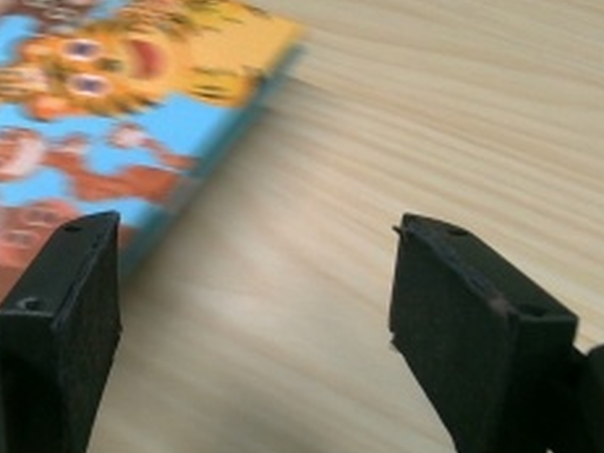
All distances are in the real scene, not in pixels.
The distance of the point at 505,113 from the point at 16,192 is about 0.156 m.
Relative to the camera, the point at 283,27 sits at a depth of 0.167 m.
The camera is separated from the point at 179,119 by 0.140 m.
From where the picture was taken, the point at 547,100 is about 0.206 m away.
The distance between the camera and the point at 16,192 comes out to 0.119 m.
